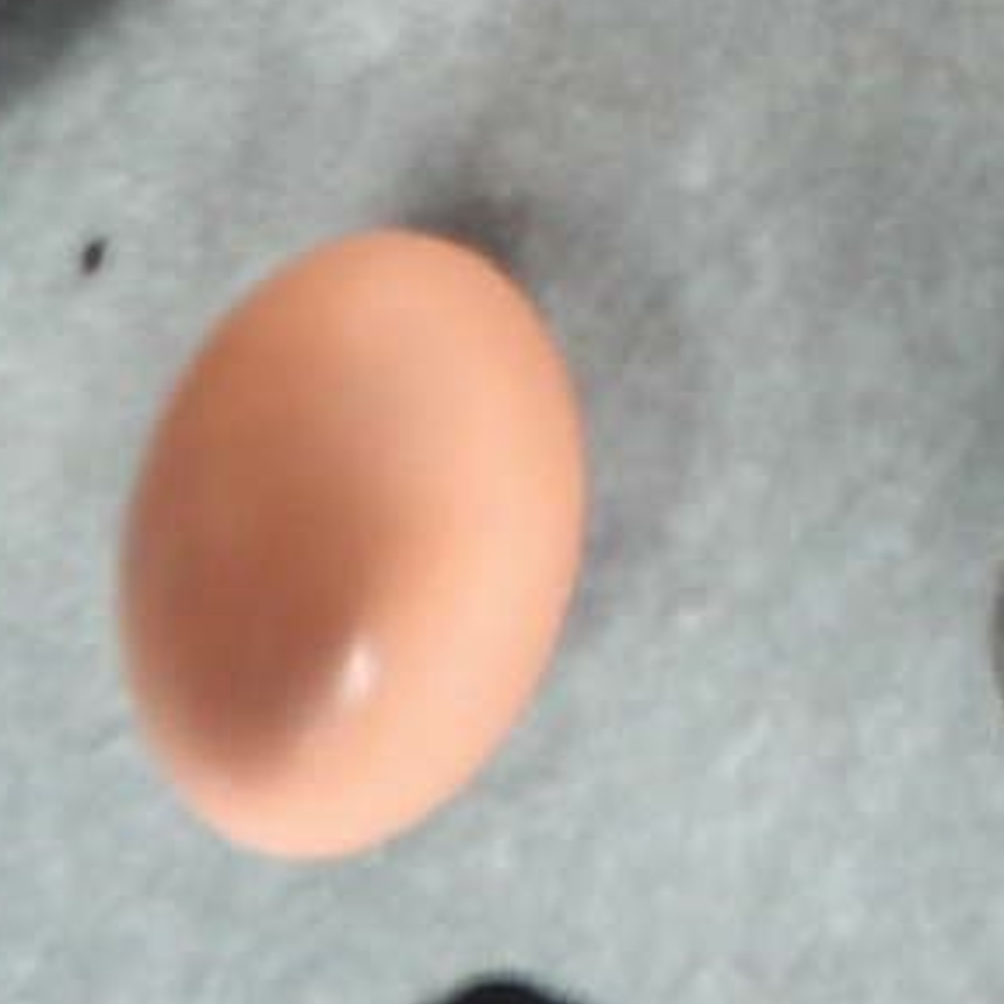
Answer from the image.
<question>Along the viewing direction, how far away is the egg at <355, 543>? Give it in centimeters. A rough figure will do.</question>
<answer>Approximately 14 centimeters.</answer>
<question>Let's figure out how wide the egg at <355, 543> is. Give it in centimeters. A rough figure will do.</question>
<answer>About 4 centimeters, judging by the image.</answer>
